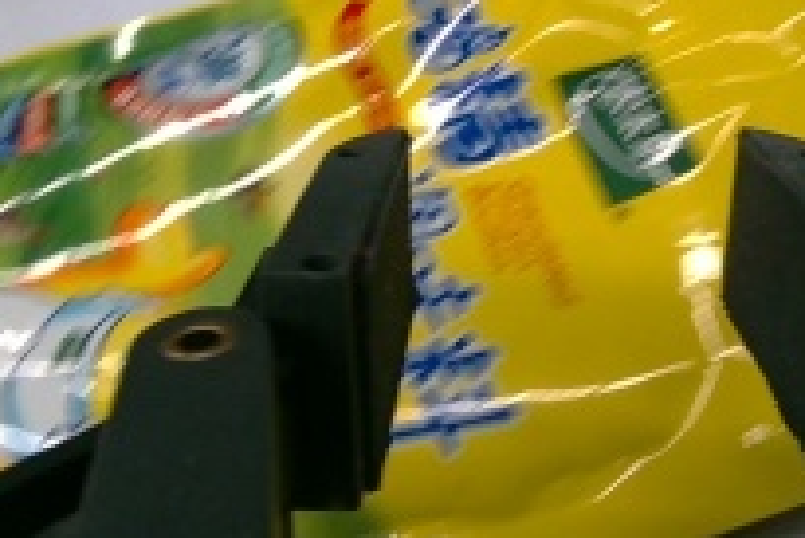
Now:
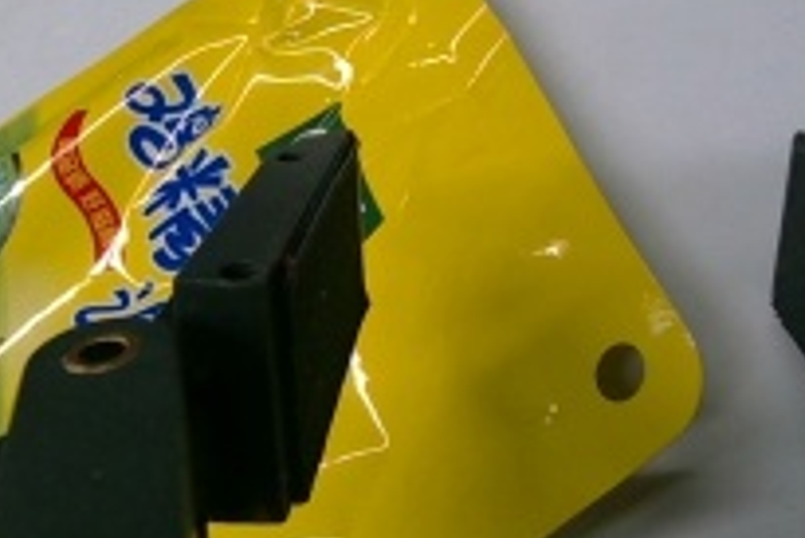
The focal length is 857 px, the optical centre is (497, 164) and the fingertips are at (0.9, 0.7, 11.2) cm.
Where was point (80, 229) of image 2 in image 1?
[353, 106]
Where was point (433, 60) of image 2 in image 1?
[753, 38]
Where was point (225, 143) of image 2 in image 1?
[521, 63]
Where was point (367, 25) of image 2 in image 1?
out of view
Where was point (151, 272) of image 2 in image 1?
[434, 161]
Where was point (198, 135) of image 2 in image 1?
[488, 49]
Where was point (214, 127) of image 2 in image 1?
[506, 46]
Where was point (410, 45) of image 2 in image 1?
[726, 19]
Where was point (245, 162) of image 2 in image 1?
[542, 84]
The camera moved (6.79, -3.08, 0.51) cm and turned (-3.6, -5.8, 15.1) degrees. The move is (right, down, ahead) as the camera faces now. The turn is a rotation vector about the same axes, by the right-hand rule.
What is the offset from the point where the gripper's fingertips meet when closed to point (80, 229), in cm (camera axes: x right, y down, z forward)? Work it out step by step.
In image 1: (353, 106)
Lens distortion: small
Corrected for the turn = (353, 106) rotated by (3.6, 5.8, -15.1) degrees = (423, 81)
Parallax in x = 423 - 80 = 343 px
Pixels from centre = 423 - 497 = -74 px
Depth = (focal length * move right - pixels from centre * move ahead) / parallax = (857 * 6.79 - (-74) * 0.51) / 343 = (5819.03 - (-37.74)) / 343 = 5856.77 / 343 = 17.1 cm
Right of the camera = (x - centre x) * depth / focal length = (80 - 497) * 17.1 / 857 = -8.3 cm
Down from the camera = (y - centre y) * depth / focal length = (229 - 164) * 17.1 / 857 = 1.3 cm
Offset = (right, down, depth) - fingertips = (-8.3, 1.3, 17.1) - (0.9, 0.7, 11.2) = (-9.2, 0.6, 5.9) cm
Would the fingertips close on that exact spot? no
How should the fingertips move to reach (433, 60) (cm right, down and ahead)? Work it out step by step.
In image 1: (753, 38)
Lens distortion: small
Corrected for the turn = (753, 38) rotated by (3.6, 5.8, -15.1) degrees = (802, -100)
Parallax in x = 802 - 433 = 369 px
Pixels from centre = 802 - 497 = 305 px
Depth = (focal length * move right - pixels from centre * move ahead) / parallax = (857 * 6.79 - 305 * 0.51) / 369 = (5819.03 - 155.55) / 369 = 5663.48 / 369 = 15.3 cm
Right of the camera = (x - centre x) * depth / focal length = (433 - 497) * 15.3 / 857 = -1.1 cm
Down from the camera = (y - centre y) * depth / focal length = (60 - 164) * 15.3 / 857 = -1.9 cm
Offset = (right, down, depth) - fingertips = (-1.1, -1.9, 15.3) - (0.9, 0.7, 11.2) = (-2.0, -2.6, 4.1) cm
Would the fingertips close on that exact spot? no
